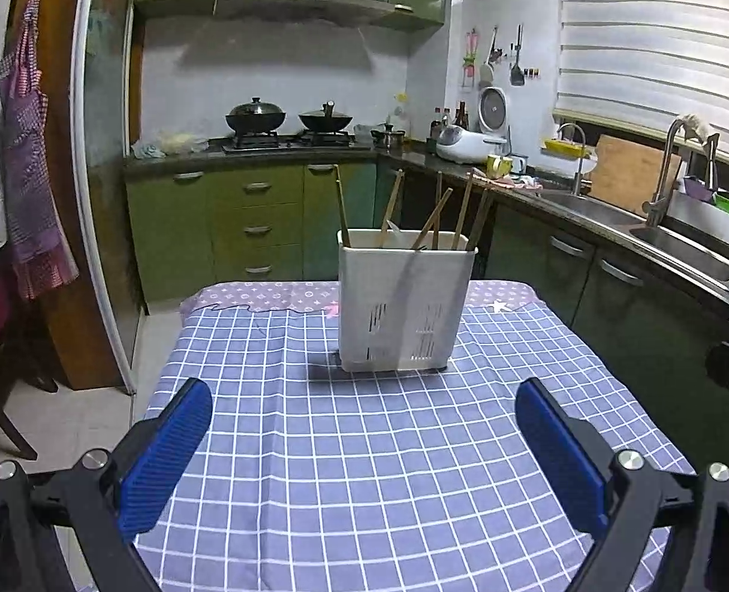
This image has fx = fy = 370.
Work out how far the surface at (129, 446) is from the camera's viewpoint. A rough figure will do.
It's about 0.07 meters away.
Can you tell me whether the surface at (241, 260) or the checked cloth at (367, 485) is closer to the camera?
The checked cloth at (367, 485), it seems.
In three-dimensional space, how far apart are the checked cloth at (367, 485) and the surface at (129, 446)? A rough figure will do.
Roughly 0.27 meters in a straight line.
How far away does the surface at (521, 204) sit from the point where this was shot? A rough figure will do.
Roughly 1.05 meters from the viewpoint.
